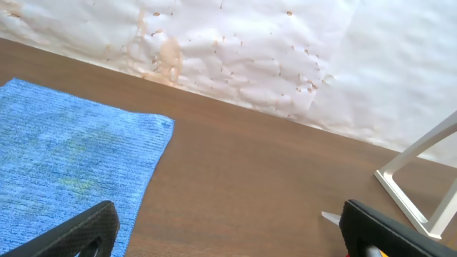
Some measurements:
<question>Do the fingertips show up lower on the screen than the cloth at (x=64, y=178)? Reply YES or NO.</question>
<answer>YES</answer>
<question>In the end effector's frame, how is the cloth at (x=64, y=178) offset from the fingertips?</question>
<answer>left: 205 mm / down: 105 mm / forward: 141 mm</answer>
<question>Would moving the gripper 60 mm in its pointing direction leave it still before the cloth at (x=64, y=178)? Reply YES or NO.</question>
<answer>YES</answer>
